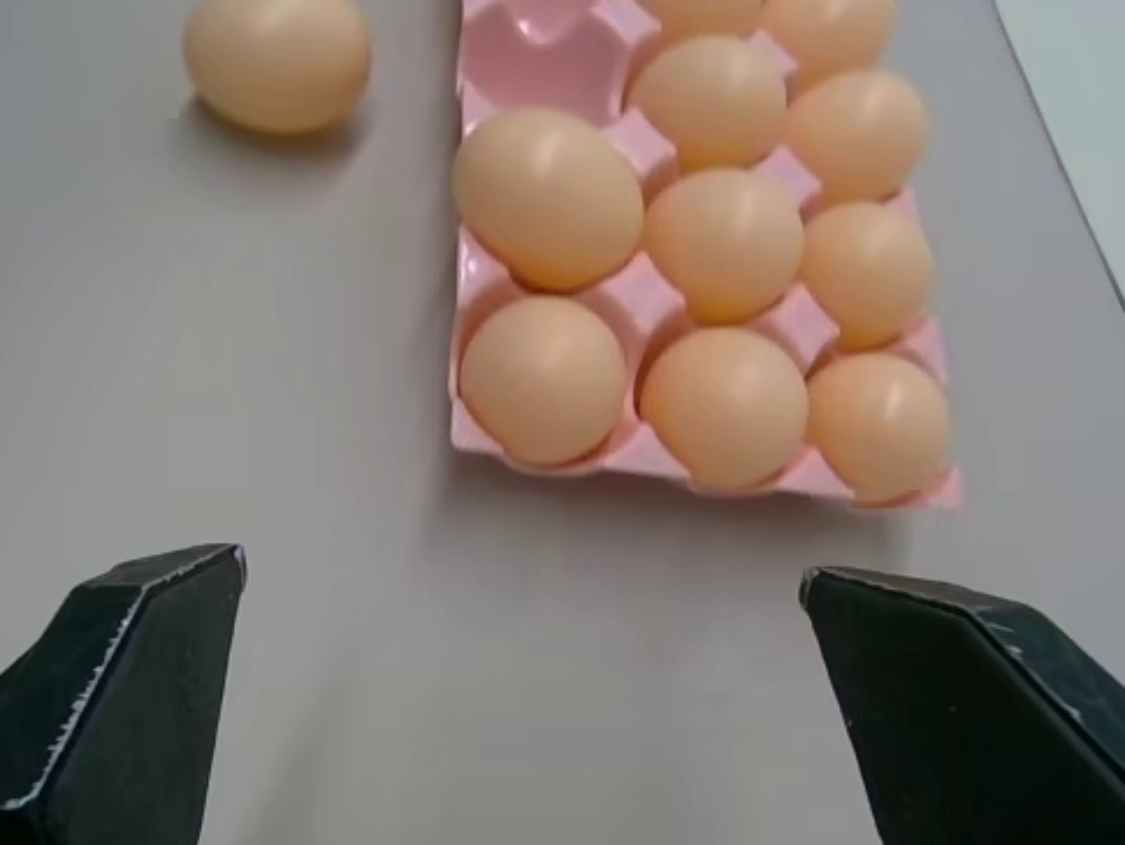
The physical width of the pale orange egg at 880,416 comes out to 0.03 meters.
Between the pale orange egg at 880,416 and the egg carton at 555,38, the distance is 0.14 meters.
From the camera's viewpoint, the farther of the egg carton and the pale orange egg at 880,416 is the egg carton.
